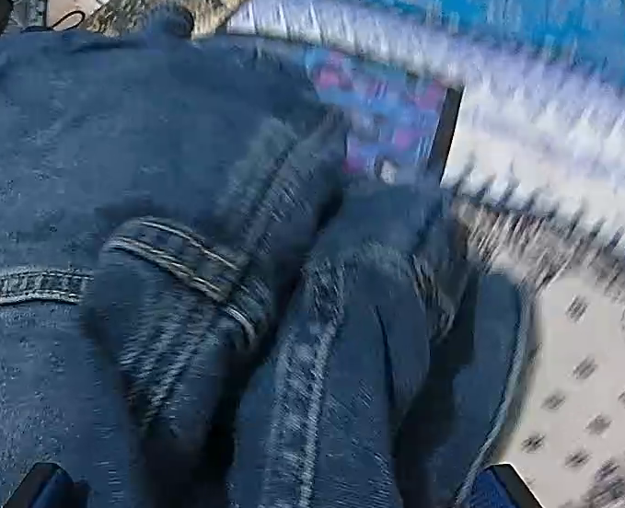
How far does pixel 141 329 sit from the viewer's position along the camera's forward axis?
126 millimetres

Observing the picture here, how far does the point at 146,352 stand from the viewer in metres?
0.124

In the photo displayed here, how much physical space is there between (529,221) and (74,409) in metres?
0.174

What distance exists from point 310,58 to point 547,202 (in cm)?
12.3

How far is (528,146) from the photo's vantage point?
0.233 meters

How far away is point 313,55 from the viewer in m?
0.256

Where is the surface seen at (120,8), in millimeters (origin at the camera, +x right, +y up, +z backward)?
(-133, 180, -365)

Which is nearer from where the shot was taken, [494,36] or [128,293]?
[128,293]

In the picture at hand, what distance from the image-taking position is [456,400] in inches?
6.22

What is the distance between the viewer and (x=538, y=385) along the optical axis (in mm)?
169

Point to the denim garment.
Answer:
[65,271]

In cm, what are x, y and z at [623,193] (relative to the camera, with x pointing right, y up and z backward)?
(13.4, 2.9, -21.8)

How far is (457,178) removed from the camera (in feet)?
0.722

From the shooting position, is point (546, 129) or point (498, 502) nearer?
point (498, 502)

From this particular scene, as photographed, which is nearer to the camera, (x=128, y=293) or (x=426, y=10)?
(x=128, y=293)

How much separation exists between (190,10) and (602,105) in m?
0.233

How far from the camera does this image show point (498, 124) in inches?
9.45

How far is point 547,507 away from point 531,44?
0.235m
